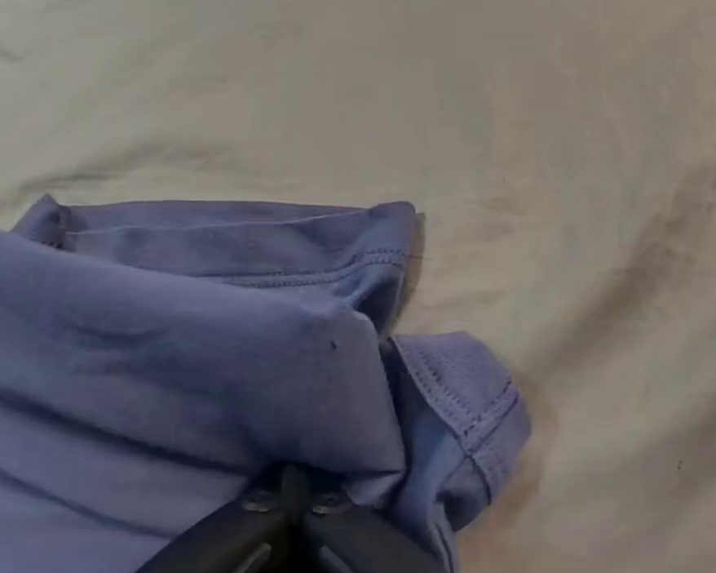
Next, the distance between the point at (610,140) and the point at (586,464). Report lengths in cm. Measured in 3D, the distance from the point at (610,140) to the point at (586,464) is 9.1 centimetres.
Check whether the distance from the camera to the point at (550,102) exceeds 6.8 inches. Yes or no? no
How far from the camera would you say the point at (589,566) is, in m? The point at (589,566) appears at a camera distance of 0.088 metres.
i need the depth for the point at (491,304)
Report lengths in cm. Looking through the camera, the point at (491,304) is about 11.4 centimetres away.
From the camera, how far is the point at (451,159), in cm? In this image, the depth of the point at (451,159) is roughly 13.2 centimetres.
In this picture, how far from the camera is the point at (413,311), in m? Along the camera's viewing axis, the point at (413,311) is 0.119 metres out.
